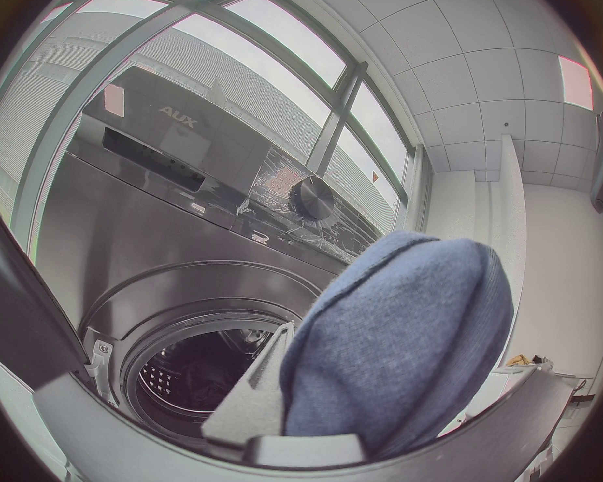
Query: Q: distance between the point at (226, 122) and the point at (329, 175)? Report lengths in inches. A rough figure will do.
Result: 48 in
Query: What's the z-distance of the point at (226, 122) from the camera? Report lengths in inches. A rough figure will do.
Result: 6 in
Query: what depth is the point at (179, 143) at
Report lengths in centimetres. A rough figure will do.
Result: 12 cm
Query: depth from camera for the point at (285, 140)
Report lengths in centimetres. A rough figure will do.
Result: 106 cm
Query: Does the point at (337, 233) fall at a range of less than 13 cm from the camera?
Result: No
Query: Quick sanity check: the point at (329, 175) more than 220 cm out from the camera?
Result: No
